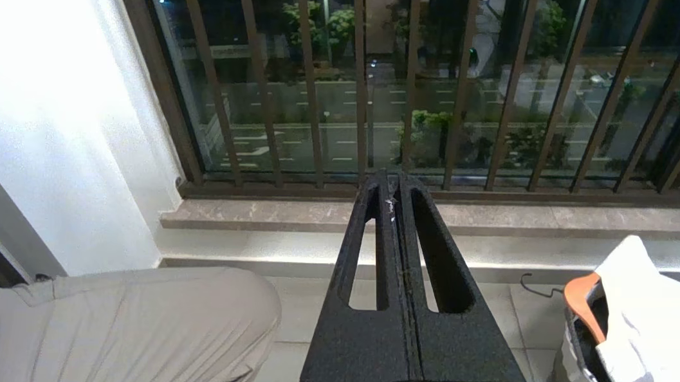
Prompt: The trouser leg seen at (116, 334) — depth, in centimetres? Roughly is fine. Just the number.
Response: 51

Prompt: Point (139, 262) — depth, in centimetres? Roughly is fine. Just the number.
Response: 131

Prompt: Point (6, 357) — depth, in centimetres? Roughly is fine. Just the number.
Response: 45

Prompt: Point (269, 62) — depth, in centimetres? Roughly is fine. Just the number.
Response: 107

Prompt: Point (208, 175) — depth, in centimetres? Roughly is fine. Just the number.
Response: 134

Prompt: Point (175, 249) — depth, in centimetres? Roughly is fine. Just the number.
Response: 140

